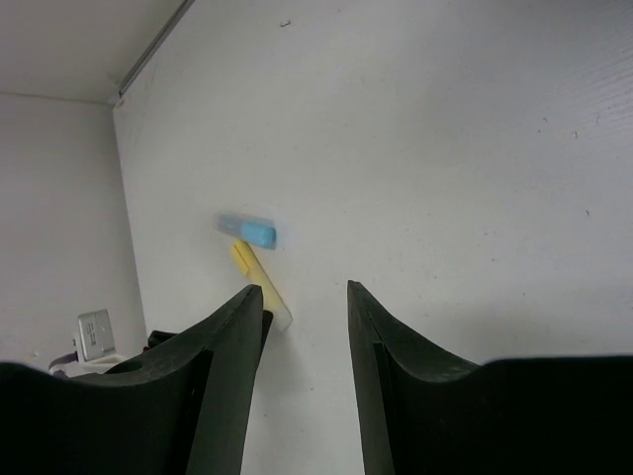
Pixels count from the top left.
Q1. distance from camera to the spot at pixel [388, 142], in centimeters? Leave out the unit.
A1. 30.3

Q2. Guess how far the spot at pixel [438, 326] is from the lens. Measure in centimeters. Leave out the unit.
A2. 28.8

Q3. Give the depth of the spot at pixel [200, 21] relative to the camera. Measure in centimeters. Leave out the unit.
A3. 48.8

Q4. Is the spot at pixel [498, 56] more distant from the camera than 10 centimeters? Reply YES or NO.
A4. YES

